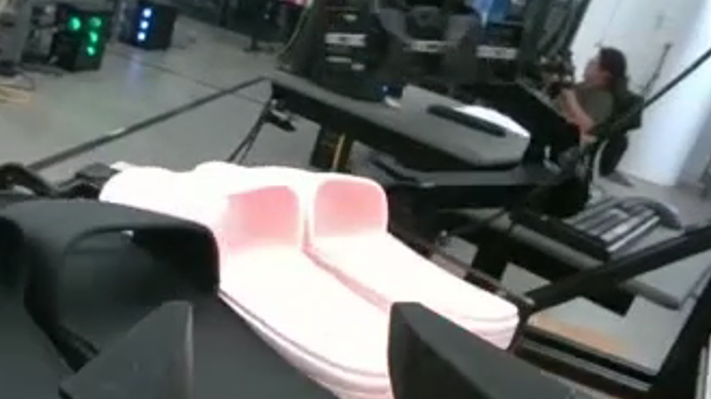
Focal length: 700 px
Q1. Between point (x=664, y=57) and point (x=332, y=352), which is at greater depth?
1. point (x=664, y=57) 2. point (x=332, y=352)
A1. 1. point (x=664, y=57)

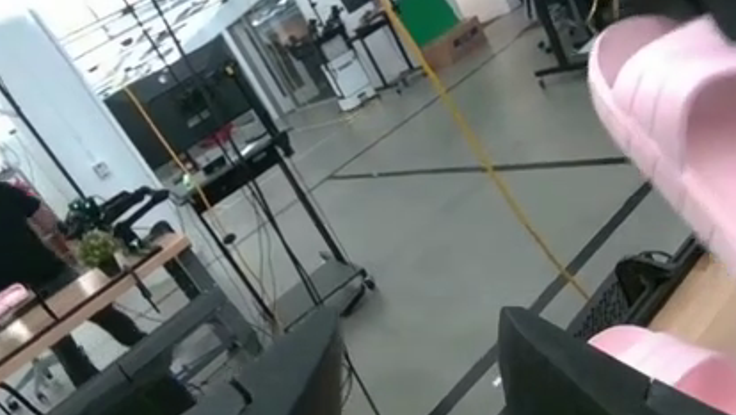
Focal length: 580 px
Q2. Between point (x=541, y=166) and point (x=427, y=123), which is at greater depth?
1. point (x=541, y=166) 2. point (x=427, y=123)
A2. 2. point (x=427, y=123)

